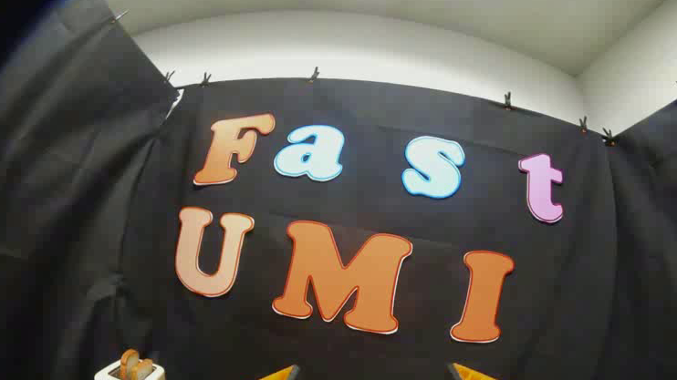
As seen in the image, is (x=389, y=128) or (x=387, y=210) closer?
(x=387, y=210)

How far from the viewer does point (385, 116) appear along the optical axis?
0.96 metres

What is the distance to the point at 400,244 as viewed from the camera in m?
0.78

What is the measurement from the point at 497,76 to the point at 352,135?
3.012 feet

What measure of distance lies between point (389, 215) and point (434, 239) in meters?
0.15

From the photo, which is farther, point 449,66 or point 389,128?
point 449,66

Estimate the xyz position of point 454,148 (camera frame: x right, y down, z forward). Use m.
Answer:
(0.354, -0.159, 0.880)

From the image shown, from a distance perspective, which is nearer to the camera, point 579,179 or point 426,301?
point 426,301

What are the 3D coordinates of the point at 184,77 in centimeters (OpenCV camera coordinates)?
(-83.5, -74.0, 136.0)

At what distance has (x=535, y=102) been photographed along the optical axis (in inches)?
46.11

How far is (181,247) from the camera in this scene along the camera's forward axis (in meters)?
0.87

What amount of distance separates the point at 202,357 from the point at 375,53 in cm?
158.3

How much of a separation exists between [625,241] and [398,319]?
2.883 ft

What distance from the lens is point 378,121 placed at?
95.2 centimetres

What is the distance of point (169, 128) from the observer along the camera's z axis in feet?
3.54

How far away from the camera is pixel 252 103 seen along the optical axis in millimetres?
1060

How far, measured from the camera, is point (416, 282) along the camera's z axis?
73.6 cm

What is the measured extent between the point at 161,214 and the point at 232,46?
3.731 feet

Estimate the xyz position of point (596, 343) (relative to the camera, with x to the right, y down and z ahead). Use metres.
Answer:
(0.858, 0.540, 0.585)

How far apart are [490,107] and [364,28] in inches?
35.90

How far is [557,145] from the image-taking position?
878 millimetres
